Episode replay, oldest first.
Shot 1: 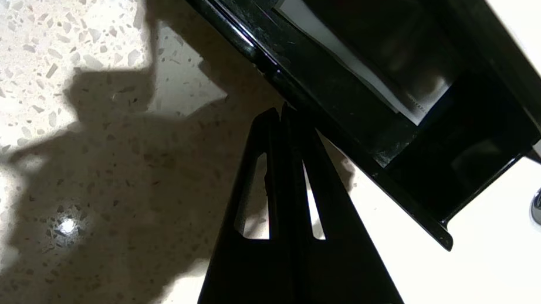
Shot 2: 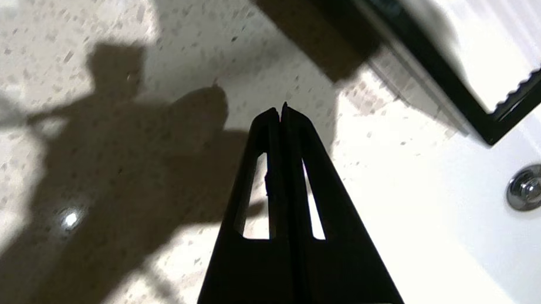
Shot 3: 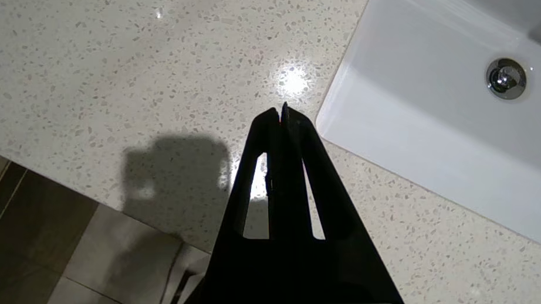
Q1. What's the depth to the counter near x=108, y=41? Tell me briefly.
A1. 31.8cm from the camera.

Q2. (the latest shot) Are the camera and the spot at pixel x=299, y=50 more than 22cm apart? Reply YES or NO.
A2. YES

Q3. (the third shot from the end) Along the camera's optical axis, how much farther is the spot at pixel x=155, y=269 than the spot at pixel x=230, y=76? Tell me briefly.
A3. Roughly 2.6cm.

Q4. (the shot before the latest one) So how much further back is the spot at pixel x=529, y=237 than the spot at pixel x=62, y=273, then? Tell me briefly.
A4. The spot at pixel x=529, y=237 is 24.5cm farther back.

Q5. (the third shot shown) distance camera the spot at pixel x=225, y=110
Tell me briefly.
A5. About 33.0cm from the camera.

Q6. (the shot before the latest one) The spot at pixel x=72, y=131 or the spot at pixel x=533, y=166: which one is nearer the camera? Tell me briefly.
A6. The nearer one is the spot at pixel x=72, y=131.

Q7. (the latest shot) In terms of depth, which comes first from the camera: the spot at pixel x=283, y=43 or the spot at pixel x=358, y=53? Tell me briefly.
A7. The closer one is the spot at pixel x=283, y=43.

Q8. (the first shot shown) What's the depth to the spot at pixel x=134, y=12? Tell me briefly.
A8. The depth is 13.7cm.

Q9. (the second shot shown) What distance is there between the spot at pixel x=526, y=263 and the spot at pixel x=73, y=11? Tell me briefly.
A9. I get 52.3cm.

